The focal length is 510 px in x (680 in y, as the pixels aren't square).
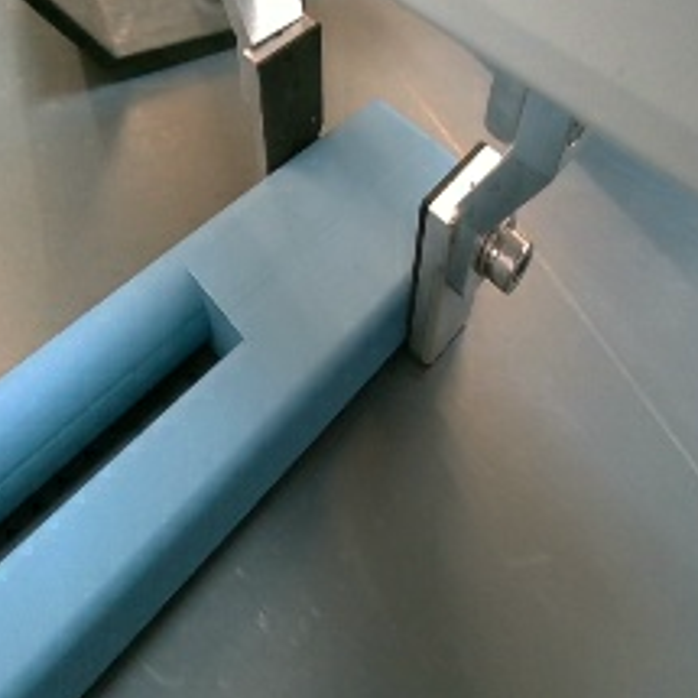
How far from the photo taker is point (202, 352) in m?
0.14

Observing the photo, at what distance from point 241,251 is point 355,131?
52 mm

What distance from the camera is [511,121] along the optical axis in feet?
0.35

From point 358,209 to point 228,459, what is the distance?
6.7 cm

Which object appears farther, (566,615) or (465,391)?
(465,391)

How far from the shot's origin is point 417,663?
0.338 ft

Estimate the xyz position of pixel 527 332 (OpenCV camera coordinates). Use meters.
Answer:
(0.050, -0.003, 0.144)

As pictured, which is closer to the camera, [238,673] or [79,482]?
[238,673]

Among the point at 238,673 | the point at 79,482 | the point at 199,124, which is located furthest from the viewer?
the point at 199,124

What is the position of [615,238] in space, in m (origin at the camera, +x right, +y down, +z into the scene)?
(0.085, -0.027, 0.164)

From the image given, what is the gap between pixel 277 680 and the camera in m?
0.10

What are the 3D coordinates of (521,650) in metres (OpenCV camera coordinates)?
(0.036, 0.047, 0.105)

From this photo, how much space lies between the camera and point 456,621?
0.11 meters

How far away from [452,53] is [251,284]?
131 mm

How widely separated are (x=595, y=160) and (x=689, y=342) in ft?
0.20

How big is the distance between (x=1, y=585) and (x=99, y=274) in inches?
2.84

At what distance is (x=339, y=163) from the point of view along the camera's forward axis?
0.15 m

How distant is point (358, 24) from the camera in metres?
0.22

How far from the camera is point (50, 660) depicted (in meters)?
0.09

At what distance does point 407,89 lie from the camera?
0.644 feet

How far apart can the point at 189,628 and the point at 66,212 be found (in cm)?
10.8

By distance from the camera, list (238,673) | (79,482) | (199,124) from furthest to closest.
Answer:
(199,124), (79,482), (238,673)

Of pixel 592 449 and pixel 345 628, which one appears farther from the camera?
pixel 592 449
